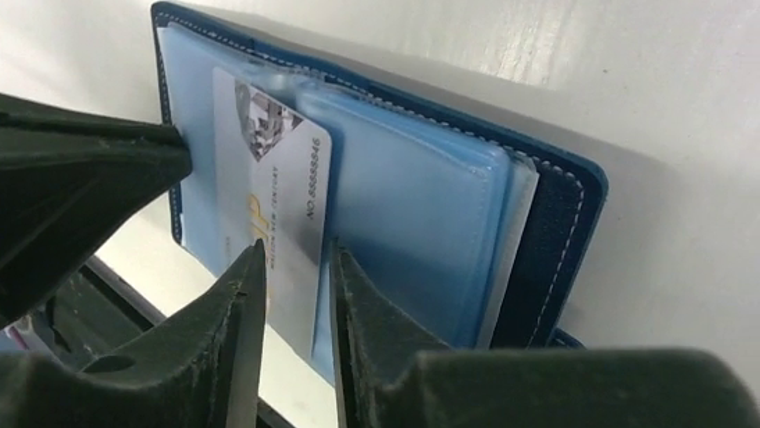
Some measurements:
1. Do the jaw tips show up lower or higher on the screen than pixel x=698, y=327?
Higher.
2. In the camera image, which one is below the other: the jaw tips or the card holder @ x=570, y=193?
The jaw tips.
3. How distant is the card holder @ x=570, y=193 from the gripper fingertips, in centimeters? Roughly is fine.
About 7cm.
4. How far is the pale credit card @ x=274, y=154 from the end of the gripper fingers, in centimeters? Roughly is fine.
About 3cm.
